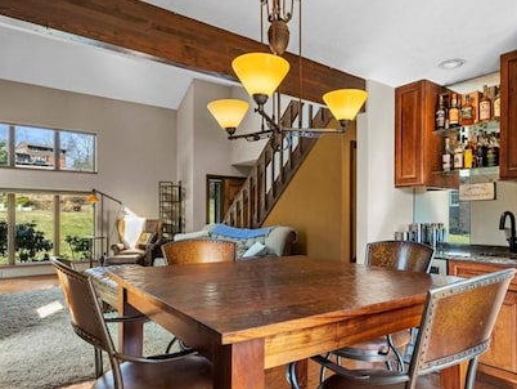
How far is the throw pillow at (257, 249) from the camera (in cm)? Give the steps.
Endpoints: (241, 255), (269, 249)
True size ≈ 41.1 cm
Apparent size = √((269 − 241)² + (255 − 249)²) = 29 px
Focal length ≈ 380 px
Distance from the camera = focal length × true size / apparent size = 380 × 41.1 / 29 = 538.6 cm
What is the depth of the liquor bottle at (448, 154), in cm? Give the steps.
Endpoints: (448, 137), (447, 171)
True size ≈ 29.7 cm
Apparent size = √((448 − 447)² + (171 − 137)²) = 34 px
Distance from the camera = focal length × true size / apparent size = 380 × 29.7 / 34 = 331.9 cm
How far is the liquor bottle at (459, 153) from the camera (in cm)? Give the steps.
Endpoints: (459, 138), (458, 169)
True size ≈ 26.1 cm
Apparent size = √((459 − 458)² + (169 − 138)²) = 31 px
Distance from the camera = focal length × true size / apparent size = 380 × 26.1 / 31 = 319.9 cm
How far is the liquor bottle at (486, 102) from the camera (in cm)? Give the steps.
Endpoints: (486, 84), (485, 120)
True size ≈ 29.0 cm
Apparent size = √((486 − 485)² + (120 − 84)²) = 36 px
Distance from the camera = focal length × true size / apparent size = 380 × 29.0 / 36 = 306.1 cm
